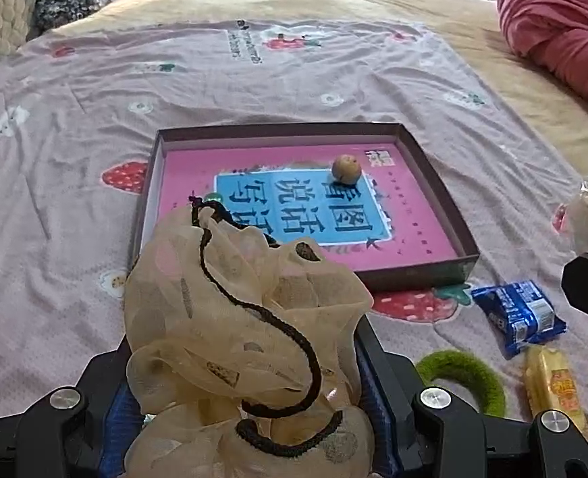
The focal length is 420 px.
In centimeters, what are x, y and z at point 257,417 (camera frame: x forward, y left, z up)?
(8.6, 0.7, -4.0)

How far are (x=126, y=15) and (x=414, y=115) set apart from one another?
863mm

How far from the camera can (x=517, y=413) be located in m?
0.265

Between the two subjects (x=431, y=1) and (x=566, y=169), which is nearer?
(x=566, y=169)

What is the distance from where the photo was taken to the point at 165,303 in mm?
87

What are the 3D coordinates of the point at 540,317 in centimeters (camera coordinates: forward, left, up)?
(31.0, -21.3, -7.0)

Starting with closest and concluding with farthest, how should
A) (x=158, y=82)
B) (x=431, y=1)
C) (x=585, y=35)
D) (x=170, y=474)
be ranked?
(x=170, y=474) < (x=158, y=82) < (x=585, y=35) < (x=431, y=1)

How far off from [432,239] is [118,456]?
377 millimetres

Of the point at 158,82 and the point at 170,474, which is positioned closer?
the point at 170,474

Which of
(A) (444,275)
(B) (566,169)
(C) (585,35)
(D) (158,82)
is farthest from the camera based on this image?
(C) (585,35)

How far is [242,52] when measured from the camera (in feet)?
2.319

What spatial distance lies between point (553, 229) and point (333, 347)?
0.437m

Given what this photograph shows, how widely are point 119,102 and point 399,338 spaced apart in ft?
1.605

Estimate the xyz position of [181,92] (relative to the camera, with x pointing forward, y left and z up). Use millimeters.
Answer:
(571, 163, 214)

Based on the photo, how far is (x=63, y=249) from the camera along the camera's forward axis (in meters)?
0.357

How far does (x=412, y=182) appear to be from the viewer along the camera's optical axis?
466mm

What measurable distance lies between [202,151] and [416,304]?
0.986 ft

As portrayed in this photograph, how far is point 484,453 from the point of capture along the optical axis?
0.065m

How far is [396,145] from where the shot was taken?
514mm

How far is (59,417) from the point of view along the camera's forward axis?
6.6 centimetres

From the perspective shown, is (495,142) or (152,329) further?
(495,142)

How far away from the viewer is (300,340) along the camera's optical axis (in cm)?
9.2

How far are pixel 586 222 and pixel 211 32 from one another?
828 millimetres
